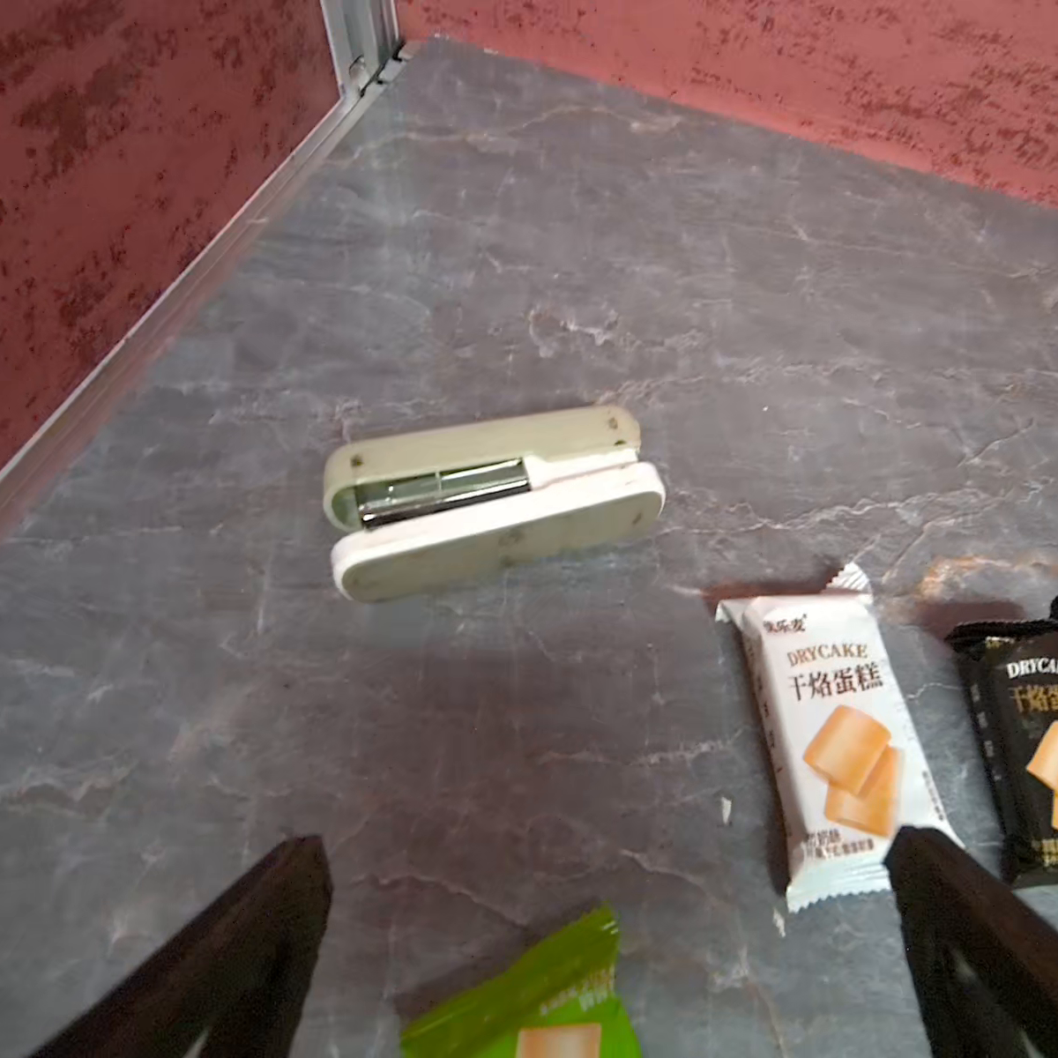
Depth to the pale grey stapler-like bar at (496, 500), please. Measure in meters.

Around 0.179 m

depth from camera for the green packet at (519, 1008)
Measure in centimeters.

Around 13.6 cm

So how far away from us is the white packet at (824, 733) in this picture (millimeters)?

Around 172 mm

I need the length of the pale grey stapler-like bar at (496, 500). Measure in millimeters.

Around 100 mm

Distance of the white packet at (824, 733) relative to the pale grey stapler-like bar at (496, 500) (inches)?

Around 4.5 in

